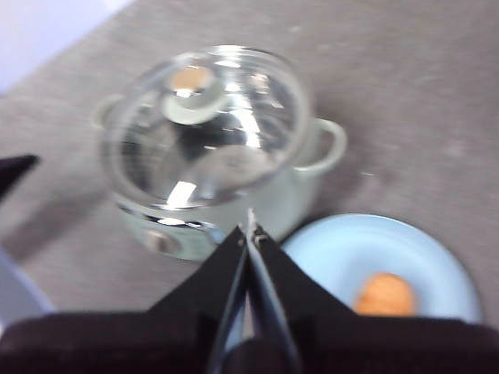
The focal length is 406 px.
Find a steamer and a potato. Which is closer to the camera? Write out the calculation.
Steamer: at (216, 158), depth ≈ 55.8 cm
Potato: at (385, 294), depth ≈ 37.0 cm
Comparison: 37.0 < 55.8
Closer: potato
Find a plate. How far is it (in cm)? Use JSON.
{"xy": [341, 252], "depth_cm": 45.5}
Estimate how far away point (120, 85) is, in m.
0.746
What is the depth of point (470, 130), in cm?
52.8
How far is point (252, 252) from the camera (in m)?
0.110
